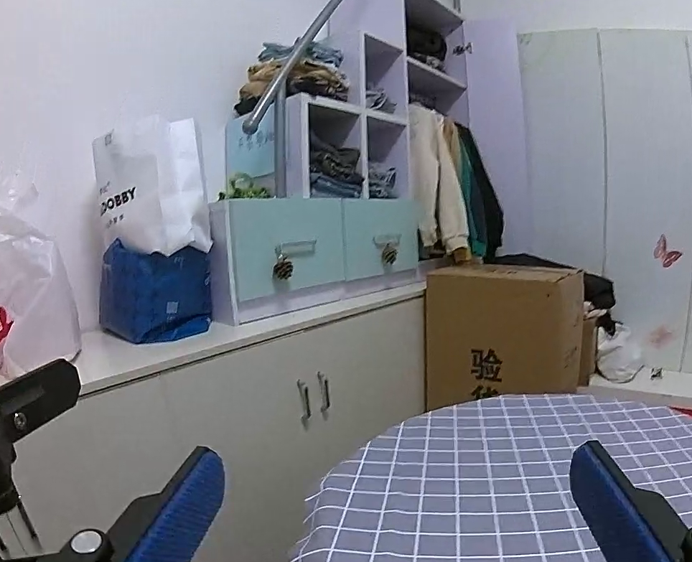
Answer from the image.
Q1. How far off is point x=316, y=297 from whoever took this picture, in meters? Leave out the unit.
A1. 1.216

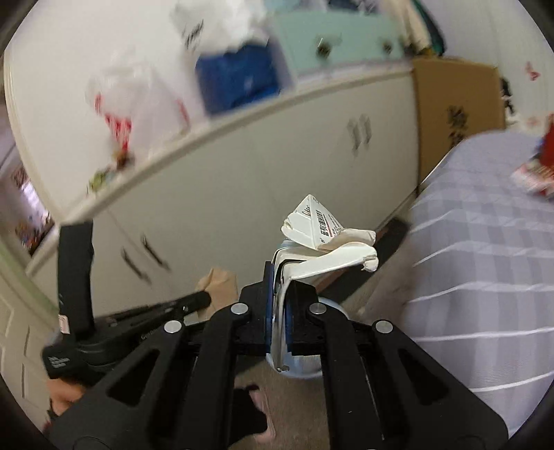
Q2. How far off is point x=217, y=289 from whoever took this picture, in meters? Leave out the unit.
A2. 0.220

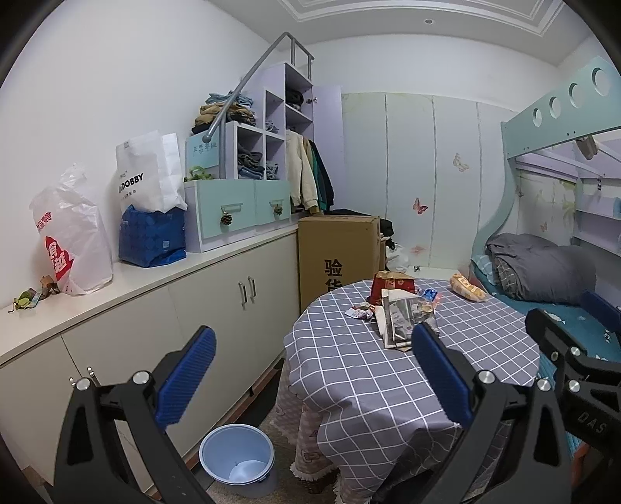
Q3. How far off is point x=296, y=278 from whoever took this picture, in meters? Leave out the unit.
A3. 1.481

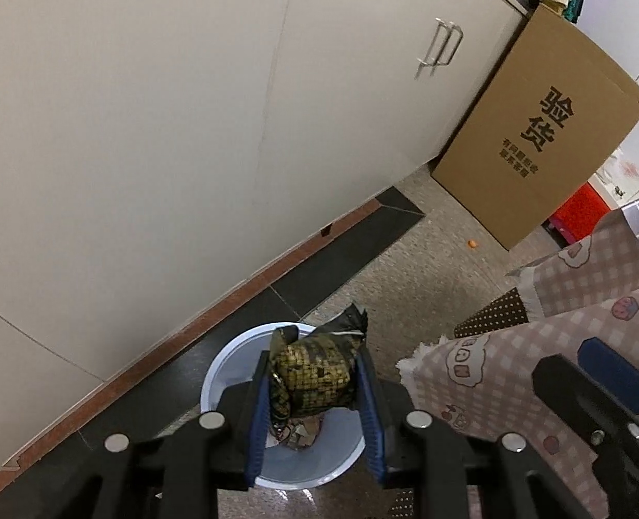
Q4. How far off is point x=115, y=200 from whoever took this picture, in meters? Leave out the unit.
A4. 0.265

